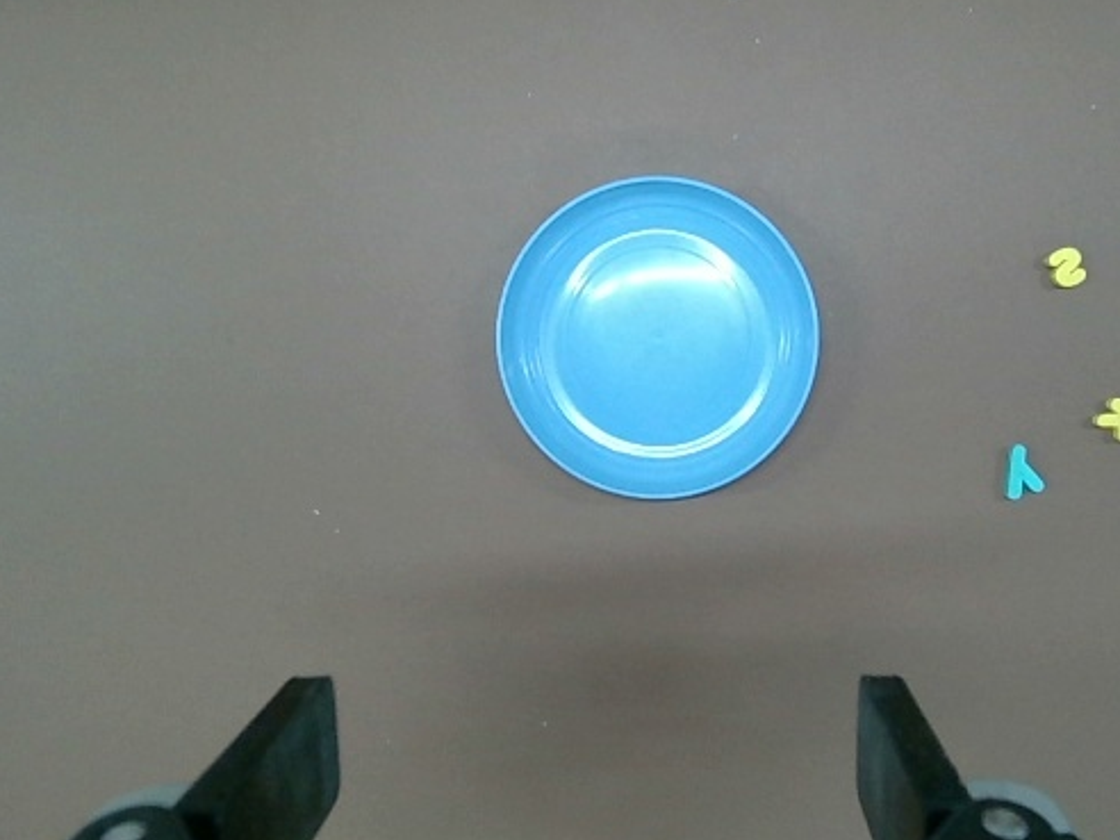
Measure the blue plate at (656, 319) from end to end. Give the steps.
True size: about 19.7 cm
Edges: (497, 338), (818, 338)
Size in pixels = 818 - 497 = 321 px
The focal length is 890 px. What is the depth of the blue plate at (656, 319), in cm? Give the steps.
Distance = focal length * true size / size in pixels = 890 * 19.7 / 321 = 54.6 cm
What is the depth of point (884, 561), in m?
0.562
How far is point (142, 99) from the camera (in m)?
0.576
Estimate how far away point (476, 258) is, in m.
0.570
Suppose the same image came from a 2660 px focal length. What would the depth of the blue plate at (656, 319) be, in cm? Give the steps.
Distance = focal length * true size / size in pixels = 2660 * 19.7 / 321 = 163.2 cm
